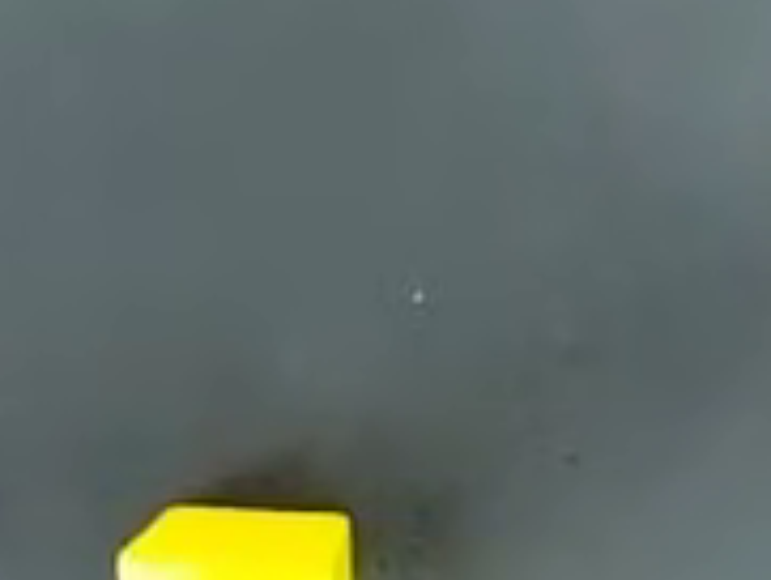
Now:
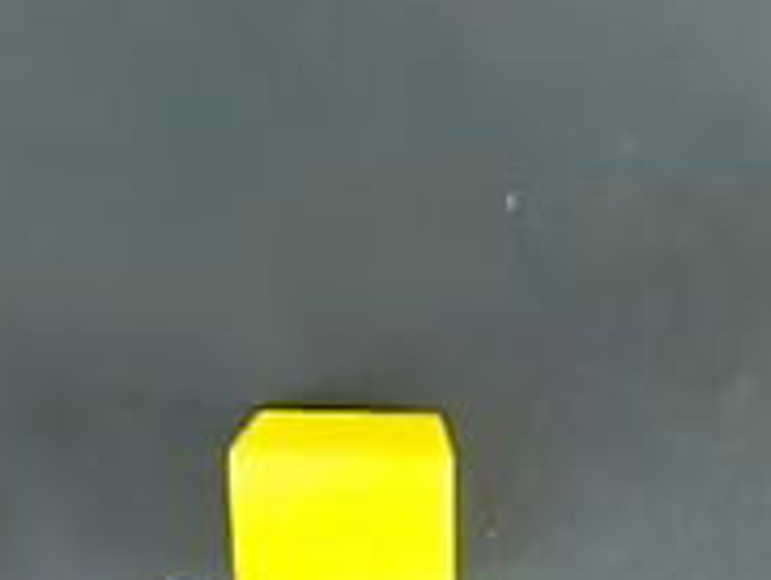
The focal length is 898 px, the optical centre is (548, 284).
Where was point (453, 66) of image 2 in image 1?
[374, 139]
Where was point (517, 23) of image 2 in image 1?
[442, 91]
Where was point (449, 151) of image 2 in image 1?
[371, 230]
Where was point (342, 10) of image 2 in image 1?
[259, 82]
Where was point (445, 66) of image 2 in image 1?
[366, 139]
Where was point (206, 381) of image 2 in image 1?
[130, 468]
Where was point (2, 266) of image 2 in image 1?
out of view
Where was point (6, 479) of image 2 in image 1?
out of view
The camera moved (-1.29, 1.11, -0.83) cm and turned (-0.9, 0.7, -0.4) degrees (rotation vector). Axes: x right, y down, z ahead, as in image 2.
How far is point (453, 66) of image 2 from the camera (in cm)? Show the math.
Same point in image 1: (374, 139)
Lens distortion: small
Corrected for the turn = (374, 139) rotated by (0.9, -0.7, 0.4) degrees = (363, 123)
Parallax in x = 363 - 453 = -90 px
Pixels from centre = 363 - 548 = -185 px
Depth = (focal length * move right - pixels from centre * move ahead) / parallax = (898 * (-1.29) - (-185) * (-0.83)) / (-90) = (-1158.42 - 153.55) / (-90) = -1311.97 / (-90) = 14.6 cm
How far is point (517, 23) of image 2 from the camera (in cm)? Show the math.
Same point in image 1: (442, 91)
Lens distortion: small
Corrected for the turn = (442, 91) rotated by (0.9, -0.7, 0.4) degrees = (432, 75)
Parallax in x = 432 - 517 = -85 px
Pixels from centre = 432 - 548 = -116 px
Depth = (focal length * move right - pixels from centre * move ahead) / parallax = (898 * (-1.29) - (-116) * (-0.83)) / (-85) = (-1158.42 - 96.28) / (-85) = -1254.7 / (-85) = 14.8 cm
